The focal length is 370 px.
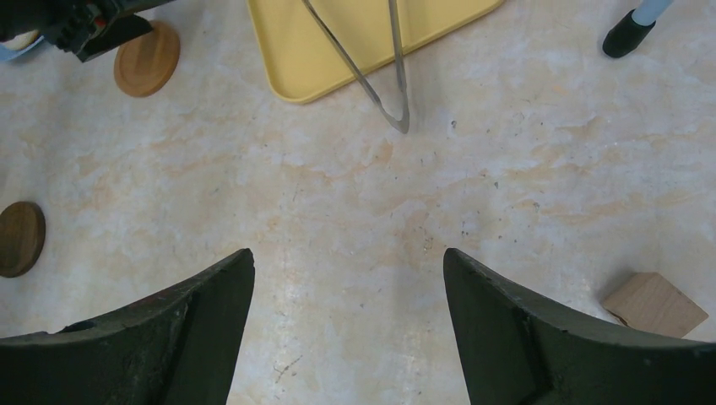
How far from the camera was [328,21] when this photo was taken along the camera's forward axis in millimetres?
330

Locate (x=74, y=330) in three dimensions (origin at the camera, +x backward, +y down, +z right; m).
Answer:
(-0.072, 0.025, -0.057)

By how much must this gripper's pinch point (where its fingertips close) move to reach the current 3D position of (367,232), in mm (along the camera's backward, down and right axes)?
(-136, 1, 11)

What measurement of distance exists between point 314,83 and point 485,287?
268 mm

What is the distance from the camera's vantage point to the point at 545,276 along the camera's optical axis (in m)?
0.239

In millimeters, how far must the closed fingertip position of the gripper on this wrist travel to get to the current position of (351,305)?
143

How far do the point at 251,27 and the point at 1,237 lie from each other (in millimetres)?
392

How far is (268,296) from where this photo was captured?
0.305 meters

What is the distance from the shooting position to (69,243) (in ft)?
1.312

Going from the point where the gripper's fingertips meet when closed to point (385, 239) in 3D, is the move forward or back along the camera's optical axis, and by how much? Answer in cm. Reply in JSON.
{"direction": "forward", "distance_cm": 13.1}

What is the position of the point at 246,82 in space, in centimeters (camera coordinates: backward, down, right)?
(-35.2, -11.9, -10.8)

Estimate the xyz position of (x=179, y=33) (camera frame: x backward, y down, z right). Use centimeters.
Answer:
(-39.7, -18.9, -19.6)

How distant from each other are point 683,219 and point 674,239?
0.043 ft

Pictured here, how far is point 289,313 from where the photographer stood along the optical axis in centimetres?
29.6

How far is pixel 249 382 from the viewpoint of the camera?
297mm

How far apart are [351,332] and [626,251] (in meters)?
0.192

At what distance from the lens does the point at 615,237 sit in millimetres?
229

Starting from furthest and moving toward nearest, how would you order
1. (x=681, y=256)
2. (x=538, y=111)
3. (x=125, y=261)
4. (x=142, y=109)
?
1. (x=142, y=109)
2. (x=125, y=261)
3. (x=538, y=111)
4. (x=681, y=256)

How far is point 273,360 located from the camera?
0.963 feet

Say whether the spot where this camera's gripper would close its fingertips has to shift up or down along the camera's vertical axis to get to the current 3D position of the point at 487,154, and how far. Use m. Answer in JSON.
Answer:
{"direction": "up", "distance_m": 0.057}

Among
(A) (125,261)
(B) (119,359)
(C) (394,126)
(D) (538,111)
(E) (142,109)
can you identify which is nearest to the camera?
(B) (119,359)

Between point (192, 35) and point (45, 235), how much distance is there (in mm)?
286

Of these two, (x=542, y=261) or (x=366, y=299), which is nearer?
(x=542, y=261)

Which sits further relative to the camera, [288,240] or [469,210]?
[288,240]

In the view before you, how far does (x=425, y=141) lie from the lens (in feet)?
0.926

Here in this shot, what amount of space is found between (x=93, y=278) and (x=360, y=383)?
305 mm
